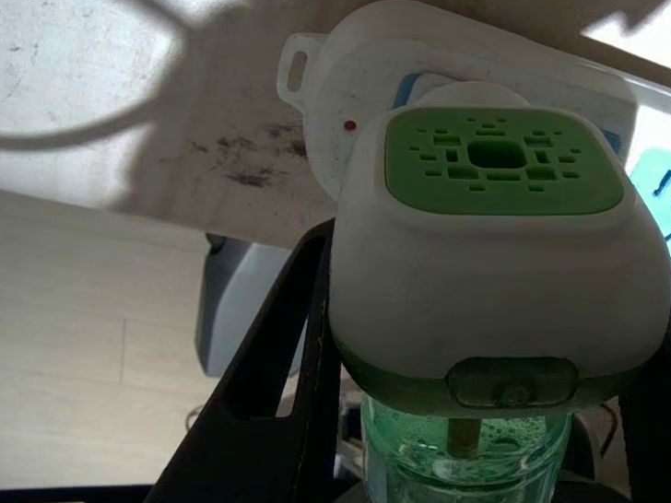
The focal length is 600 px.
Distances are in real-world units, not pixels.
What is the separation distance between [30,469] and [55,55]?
1612 mm

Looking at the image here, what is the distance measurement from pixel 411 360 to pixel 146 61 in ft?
0.45

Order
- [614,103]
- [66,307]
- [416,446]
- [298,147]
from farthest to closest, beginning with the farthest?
[66,307] > [298,147] > [614,103] > [416,446]

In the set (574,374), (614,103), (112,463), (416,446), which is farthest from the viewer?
(112,463)

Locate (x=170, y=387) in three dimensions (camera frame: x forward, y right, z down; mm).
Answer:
(1388, -357, 301)

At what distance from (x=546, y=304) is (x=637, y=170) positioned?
0.11m

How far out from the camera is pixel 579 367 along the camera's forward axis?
0.286 ft

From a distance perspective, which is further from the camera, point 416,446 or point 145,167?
point 145,167

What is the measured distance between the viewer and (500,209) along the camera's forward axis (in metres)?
0.09

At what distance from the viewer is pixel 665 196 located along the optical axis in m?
0.18

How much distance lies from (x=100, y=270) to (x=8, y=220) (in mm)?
171

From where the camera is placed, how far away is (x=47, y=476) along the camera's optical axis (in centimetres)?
156.8

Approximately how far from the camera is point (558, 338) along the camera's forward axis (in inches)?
3.35

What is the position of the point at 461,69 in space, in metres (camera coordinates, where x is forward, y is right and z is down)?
(0.156, 0.034, -0.048)

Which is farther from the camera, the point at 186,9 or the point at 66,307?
the point at 66,307

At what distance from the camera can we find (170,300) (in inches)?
49.22

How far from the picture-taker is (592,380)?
0.290 ft

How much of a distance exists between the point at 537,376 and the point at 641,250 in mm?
25

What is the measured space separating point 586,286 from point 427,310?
2.4 centimetres

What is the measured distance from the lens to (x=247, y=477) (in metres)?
0.08

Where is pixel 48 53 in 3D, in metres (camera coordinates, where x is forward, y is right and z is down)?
(0.186, -0.081, -0.056)

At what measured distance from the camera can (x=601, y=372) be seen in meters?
0.09
